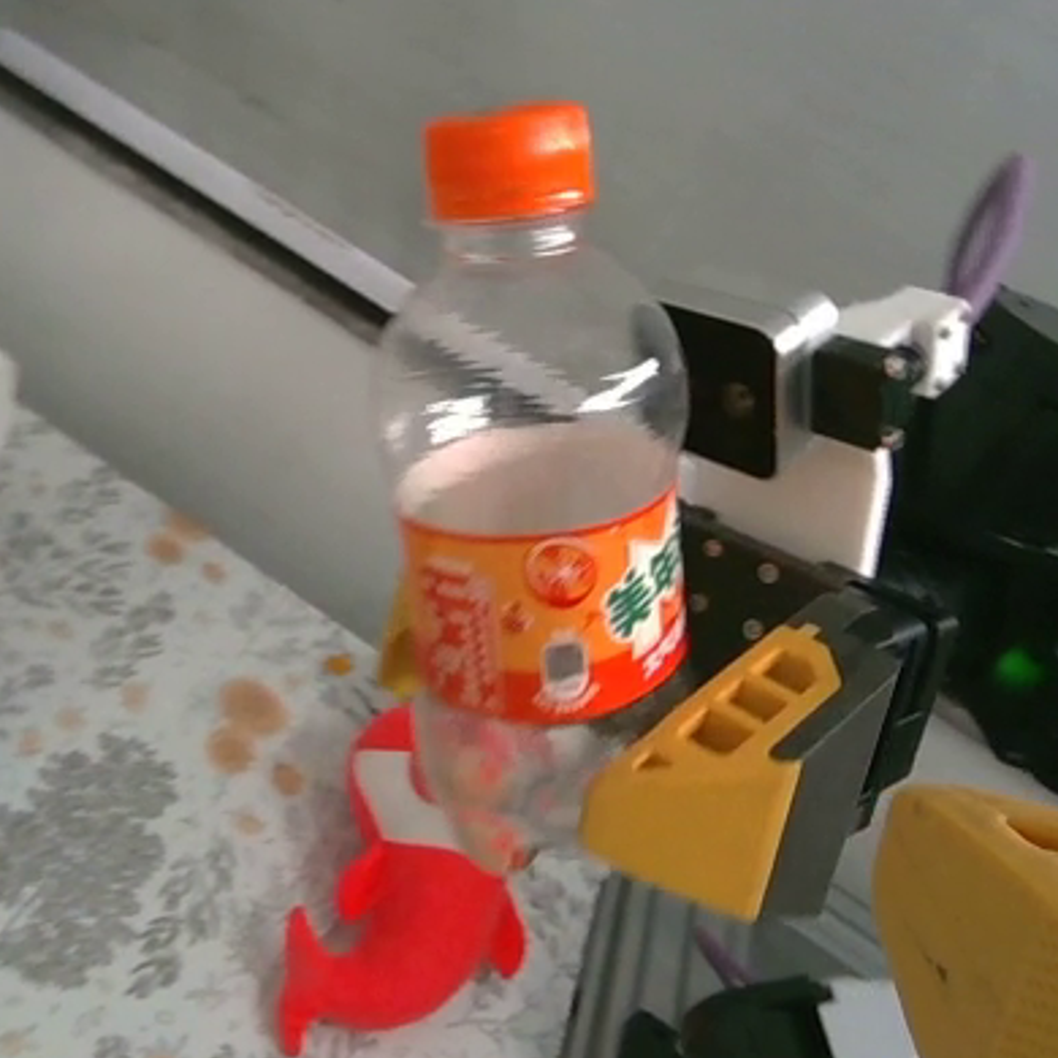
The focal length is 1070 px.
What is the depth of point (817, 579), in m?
0.245
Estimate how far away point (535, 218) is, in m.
0.191
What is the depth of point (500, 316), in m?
0.195
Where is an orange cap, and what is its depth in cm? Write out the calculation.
Pixel: (508, 164)
Edges: (426, 169), (588, 155)
Span in pixels = √((588 - 426)² + (169 - 155)²) = 163 px
Actual span ≈ 2.9 cm
Depth = focal length · actual span / span in pixels = 1070 · 2.9 / 163 = 19.0 cm
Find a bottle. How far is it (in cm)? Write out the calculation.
Pixel: (533, 378)
Edges: (393, 500), (676, 467)
Span in pixels = √((676 - 393)² + (500 - 467)²) = 285 px
Actual span ≈ 5.5 cm
Depth = focal length · actual span / span in pixels = 1070 · 5.5 / 285 = 20.6 cm
